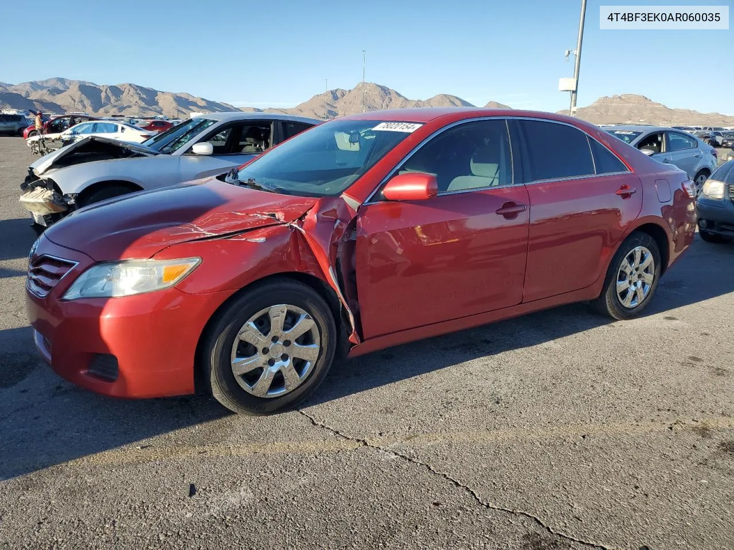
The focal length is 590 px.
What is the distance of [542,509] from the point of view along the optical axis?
2.46 metres

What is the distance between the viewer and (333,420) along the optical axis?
3.18 meters

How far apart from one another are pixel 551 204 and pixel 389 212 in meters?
1.32

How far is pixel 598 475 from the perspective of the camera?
2713 millimetres

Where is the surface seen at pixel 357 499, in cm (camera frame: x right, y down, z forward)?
(-4, 95, 251)

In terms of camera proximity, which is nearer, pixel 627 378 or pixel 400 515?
pixel 400 515

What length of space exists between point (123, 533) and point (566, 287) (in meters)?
3.26

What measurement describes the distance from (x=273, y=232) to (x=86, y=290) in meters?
0.94

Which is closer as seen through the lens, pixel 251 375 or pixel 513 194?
pixel 251 375

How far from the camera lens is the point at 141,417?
10.4 ft

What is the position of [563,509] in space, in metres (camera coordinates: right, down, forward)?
(0.82, 0.98, 2.47)

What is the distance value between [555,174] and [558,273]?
702 mm

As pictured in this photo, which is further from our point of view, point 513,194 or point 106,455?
point 513,194

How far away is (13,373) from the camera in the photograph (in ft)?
11.9

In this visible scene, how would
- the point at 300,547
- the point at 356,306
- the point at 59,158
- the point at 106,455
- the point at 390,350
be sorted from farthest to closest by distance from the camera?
the point at 59,158 → the point at 390,350 → the point at 356,306 → the point at 106,455 → the point at 300,547

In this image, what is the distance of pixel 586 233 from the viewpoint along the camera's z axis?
425 centimetres

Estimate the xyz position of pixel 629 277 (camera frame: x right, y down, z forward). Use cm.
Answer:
(210, 2, 474)

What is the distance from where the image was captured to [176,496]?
8.25ft

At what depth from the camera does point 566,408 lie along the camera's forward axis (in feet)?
11.0

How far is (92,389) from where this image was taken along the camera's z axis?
2.94 metres

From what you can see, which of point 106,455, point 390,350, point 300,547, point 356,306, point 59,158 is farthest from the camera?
point 59,158

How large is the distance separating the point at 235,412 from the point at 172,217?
43.5 inches

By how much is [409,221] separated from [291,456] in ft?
4.75
